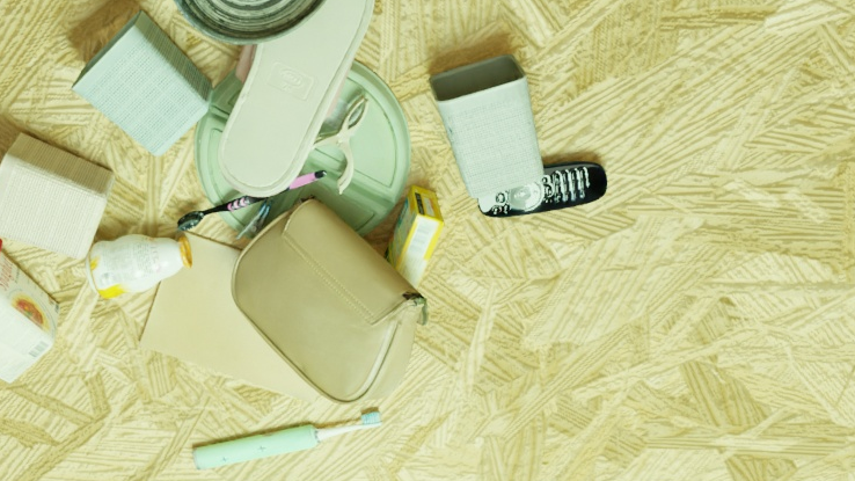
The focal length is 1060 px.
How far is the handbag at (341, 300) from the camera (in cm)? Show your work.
Edges: (250, 242), (397, 384)
Real size across the view ≈ 20.5 cm
Size in pixels = sqrt((397 - 250)^2 + (384 - 242)^2) = 204 px
Depth = focal length * real size / size in pixels = 1060 * 20.5 / 204 = 106.5 cm
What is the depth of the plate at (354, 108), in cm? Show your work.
Edges: (194, 150), (411, 150)
Real size across the view ≈ 22.7 cm
Size in pixels = 411 - 194 = 217 px
Depth = focal length * real size / size in pixels = 1060 * 22.7 / 217 = 110.9 cm
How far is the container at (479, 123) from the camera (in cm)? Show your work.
Edges: (470, 63), (513, 189)
Real size across the view ≈ 13.4 cm
Size in pixels = sqrt((513 - 470)^2 + (189 - 63)^2) = 133 px
Depth = focal length * real size / size in pixels = 1060 * 13.4 / 133 = 106.8 cm
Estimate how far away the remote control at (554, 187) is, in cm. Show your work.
Edges: (483, 210), (606, 189)
Real size across the view ≈ 13.2 cm
Size in pixels = sqrt((606 - 483)^2 + (210 - 189)^2) = 125 px
Depth = focal length * real size / size in pixels = 1060 * 13.2 / 125 = 111.9 cm
